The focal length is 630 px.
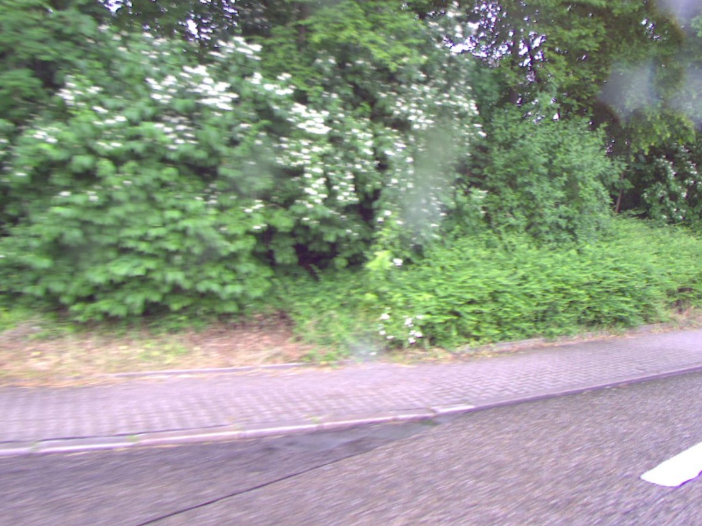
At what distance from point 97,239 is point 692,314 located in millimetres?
10458

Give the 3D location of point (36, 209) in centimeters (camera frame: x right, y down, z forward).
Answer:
(-372, -61, 724)

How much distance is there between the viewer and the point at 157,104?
699 centimetres

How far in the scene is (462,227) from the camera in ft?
35.6

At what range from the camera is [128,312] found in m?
7.50

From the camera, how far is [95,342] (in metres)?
7.29

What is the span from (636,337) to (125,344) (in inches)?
302

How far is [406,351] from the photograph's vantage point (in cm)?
822

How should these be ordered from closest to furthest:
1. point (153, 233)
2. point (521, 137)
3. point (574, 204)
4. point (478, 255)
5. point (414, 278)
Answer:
point (153, 233)
point (414, 278)
point (478, 255)
point (574, 204)
point (521, 137)

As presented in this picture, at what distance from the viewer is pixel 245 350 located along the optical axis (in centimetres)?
748

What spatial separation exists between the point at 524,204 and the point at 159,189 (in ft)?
20.8

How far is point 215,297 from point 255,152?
71.7 inches

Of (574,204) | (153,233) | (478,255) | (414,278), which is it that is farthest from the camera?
(574,204)

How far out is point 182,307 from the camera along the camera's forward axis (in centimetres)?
794

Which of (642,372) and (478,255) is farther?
(478,255)

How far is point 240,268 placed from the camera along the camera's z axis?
25.3ft

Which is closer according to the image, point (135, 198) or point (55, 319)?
point (135, 198)

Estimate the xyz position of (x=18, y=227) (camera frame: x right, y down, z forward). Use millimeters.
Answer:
(-3878, -390, 7130)

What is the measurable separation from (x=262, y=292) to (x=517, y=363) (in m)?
3.31

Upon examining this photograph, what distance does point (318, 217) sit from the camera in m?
8.39

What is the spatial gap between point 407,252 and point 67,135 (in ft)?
15.0

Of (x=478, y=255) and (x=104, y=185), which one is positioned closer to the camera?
(x=104, y=185)

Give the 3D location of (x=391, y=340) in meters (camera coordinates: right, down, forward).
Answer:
(0.51, 0.96, 8.26)
